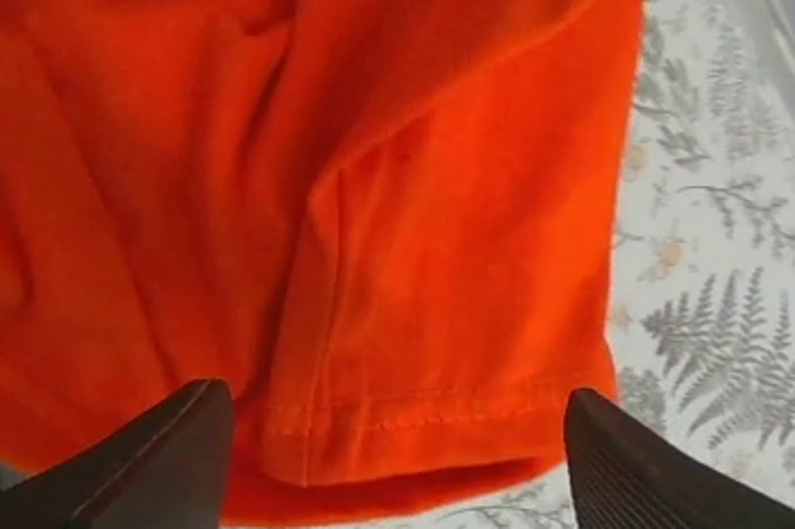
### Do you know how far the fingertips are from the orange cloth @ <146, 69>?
About 7.5 cm

